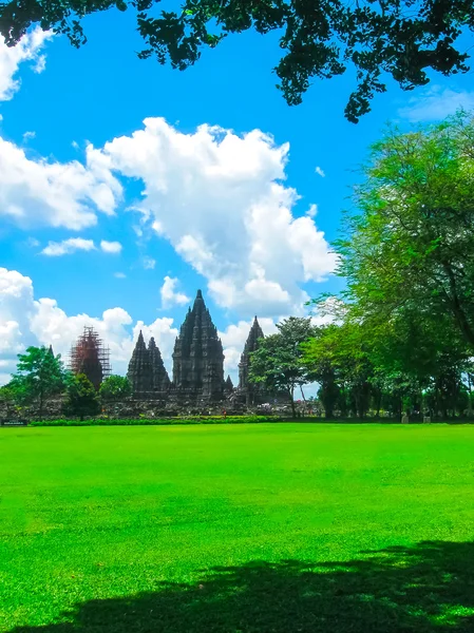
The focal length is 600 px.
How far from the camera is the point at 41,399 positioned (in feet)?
213

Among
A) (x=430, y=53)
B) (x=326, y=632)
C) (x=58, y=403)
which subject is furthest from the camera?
(x=58, y=403)

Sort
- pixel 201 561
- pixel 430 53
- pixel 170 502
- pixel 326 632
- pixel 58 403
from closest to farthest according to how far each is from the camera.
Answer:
pixel 326 632 → pixel 430 53 → pixel 201 561 → pixel 170 502 → pixel 58 403

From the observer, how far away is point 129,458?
1880cm

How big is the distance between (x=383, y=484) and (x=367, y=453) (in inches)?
272

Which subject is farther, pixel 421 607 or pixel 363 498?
pixel 363 498

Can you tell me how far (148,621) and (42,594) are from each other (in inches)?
56.3

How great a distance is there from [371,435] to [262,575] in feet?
79.7

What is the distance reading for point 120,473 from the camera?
1490cm

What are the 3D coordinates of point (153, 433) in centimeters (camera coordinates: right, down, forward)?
(-530, 741, 3784)

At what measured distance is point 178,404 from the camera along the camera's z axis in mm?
79938

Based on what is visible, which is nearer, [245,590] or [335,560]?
[245,590]

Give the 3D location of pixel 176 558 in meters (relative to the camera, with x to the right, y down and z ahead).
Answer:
(-0.73, 2.96, 7.27)

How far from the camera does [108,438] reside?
31281mm

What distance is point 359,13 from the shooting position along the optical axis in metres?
6.16

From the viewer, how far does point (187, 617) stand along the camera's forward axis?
523cm

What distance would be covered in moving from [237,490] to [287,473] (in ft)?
9.59

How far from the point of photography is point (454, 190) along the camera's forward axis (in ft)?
45.4

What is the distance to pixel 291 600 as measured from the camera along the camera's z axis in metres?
5.62

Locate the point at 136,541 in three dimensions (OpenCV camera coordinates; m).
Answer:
(-1.36, 3.05, 8.06)

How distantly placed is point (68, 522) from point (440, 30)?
8.22m

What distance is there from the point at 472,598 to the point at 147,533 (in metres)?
4.53
